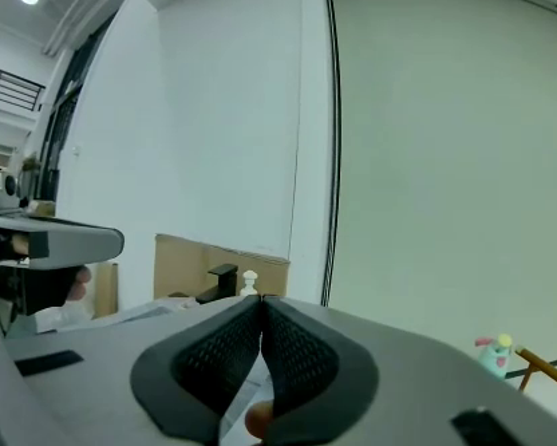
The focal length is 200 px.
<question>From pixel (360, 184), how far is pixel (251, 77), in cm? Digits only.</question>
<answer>62.9</answer>
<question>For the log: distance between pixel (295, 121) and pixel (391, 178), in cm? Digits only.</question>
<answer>42.4</answer>
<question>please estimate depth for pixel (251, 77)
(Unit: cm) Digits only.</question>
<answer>69.8</answer>
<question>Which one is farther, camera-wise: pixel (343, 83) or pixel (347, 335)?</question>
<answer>pixel (343, 83)</answer>
